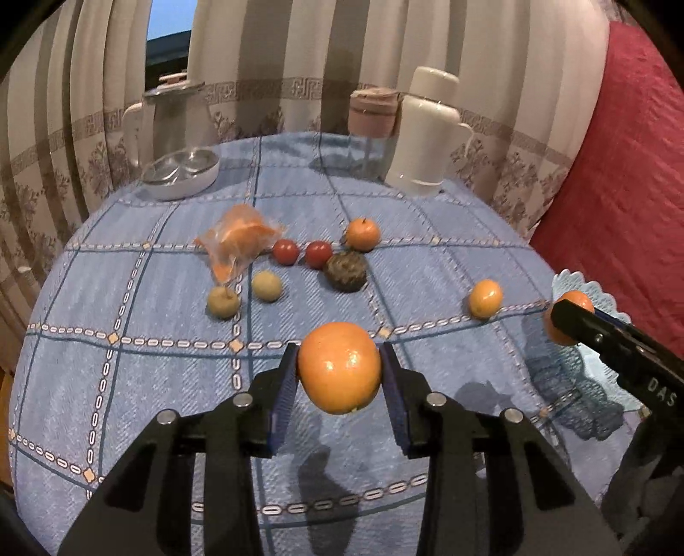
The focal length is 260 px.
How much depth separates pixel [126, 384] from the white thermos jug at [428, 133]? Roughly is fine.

Approx. 9 in.

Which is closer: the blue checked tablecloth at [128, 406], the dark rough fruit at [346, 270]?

The blue checked tablecloth.

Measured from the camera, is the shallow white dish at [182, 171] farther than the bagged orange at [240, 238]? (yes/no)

Yes.

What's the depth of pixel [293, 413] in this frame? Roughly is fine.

Approx. 7 in.

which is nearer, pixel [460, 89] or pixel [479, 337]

Pixel [479, 337].

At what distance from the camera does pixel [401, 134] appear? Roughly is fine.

Approx. 16 in.

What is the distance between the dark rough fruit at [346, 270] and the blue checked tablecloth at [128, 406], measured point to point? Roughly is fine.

Approx. 9 in.

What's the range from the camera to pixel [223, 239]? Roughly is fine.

Approx. 10 in.

